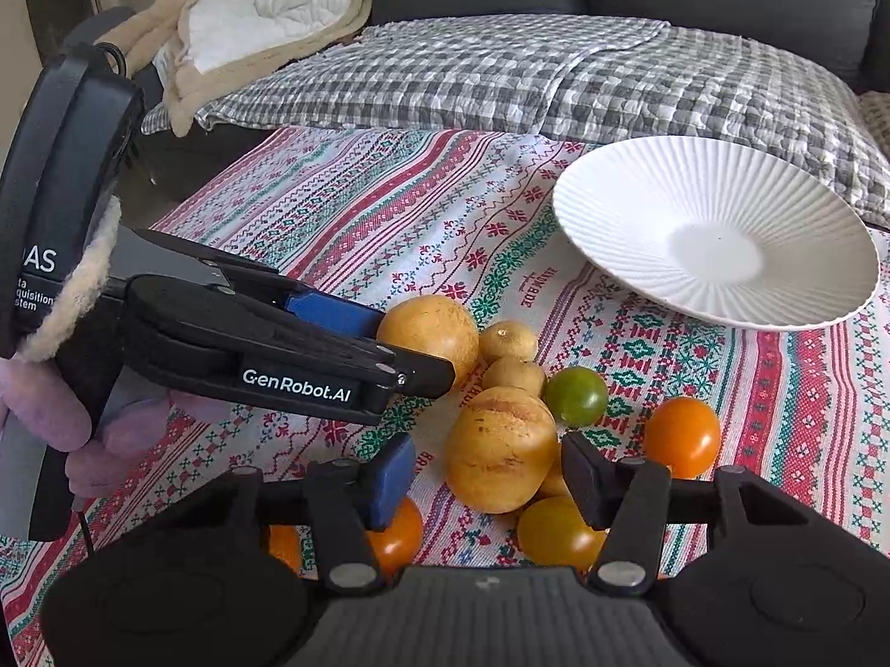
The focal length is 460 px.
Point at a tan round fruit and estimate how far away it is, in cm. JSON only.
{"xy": [501, 446], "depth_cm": 15.2}
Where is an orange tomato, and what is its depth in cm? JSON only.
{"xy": [681, 438], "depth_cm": 16.4}
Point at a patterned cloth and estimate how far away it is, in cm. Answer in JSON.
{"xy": [855, 413], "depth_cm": 16.6}
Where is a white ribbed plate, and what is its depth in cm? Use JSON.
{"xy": [719, 231], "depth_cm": 27.7}
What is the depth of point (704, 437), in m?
0.161
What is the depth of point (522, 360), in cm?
20.8
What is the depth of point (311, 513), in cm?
7.2
